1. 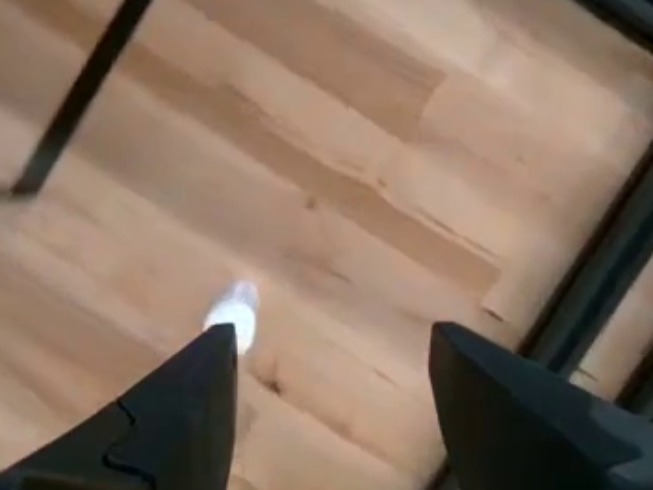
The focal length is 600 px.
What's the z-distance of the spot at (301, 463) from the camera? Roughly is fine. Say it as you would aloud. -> Thirty centimetres.
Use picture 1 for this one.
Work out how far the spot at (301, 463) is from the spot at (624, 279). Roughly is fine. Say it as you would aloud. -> Eighteen centimetres.
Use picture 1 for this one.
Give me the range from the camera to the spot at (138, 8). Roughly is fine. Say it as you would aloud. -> Twenty-eight centimetres.
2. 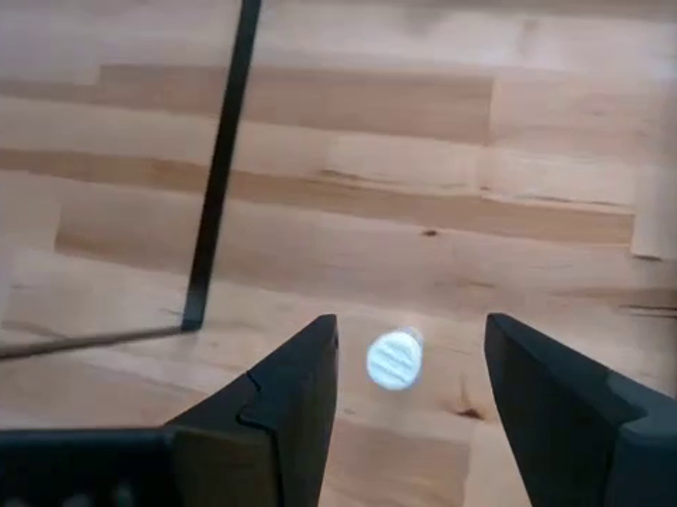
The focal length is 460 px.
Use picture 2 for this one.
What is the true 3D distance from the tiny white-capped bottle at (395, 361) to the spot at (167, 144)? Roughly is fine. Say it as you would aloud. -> Eighteen centimetres.
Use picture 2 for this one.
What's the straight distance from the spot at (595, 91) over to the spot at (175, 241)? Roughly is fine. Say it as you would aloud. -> Twenty-four centimetres.
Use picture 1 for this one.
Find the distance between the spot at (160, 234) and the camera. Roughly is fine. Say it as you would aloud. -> Twenty-eight centimetres.
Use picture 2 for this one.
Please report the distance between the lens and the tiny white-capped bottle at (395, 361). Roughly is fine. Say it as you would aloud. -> Twenty-two centimetres.
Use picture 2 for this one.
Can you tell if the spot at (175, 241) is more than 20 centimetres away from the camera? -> Yes.
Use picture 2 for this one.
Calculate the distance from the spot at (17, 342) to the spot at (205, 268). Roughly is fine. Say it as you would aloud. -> Twelve centimetres.
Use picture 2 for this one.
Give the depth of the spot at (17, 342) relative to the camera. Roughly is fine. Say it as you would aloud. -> Twenty-seven centimetres.
